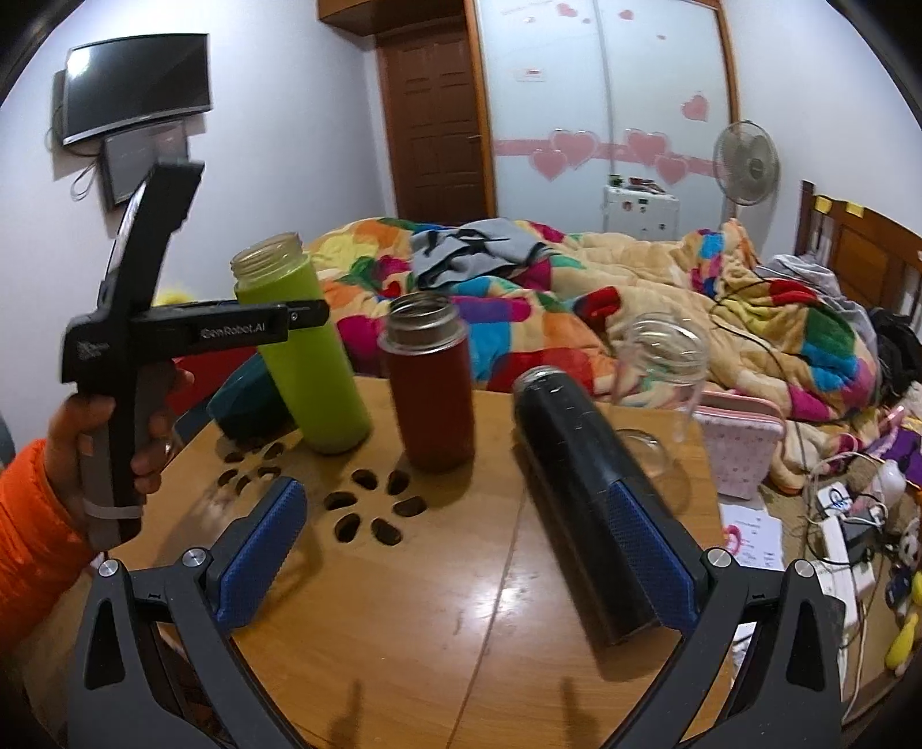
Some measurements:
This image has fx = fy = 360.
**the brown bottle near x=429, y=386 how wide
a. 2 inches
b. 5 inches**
a.

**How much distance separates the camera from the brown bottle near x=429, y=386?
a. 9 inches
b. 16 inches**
a.

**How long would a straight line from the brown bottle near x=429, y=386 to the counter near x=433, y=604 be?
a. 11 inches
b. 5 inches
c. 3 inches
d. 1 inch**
b.

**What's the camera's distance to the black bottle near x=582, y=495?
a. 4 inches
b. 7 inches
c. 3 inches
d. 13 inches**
b.

